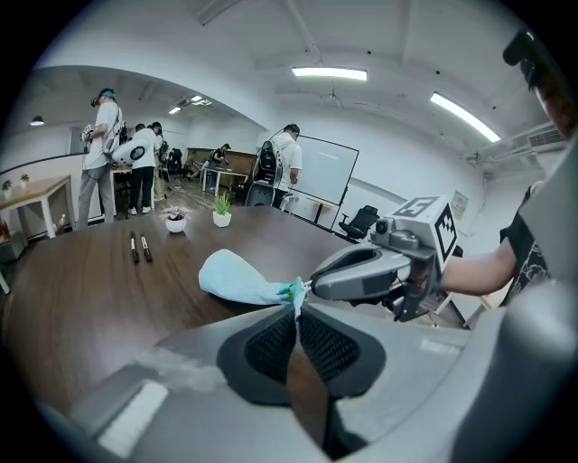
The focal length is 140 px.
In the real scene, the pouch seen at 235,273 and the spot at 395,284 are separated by 0.23 m, point to point.
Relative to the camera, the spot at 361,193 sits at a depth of 2.79 m.
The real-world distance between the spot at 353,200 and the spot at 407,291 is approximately 3.14 m.
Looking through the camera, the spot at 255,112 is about 2.46 m away.
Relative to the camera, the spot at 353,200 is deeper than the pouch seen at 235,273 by 2.67 m.
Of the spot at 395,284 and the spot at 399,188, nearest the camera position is the spot at 395,284.
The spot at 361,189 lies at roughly 2.76 m from the camera.
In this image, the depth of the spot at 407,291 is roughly 0.14 m.
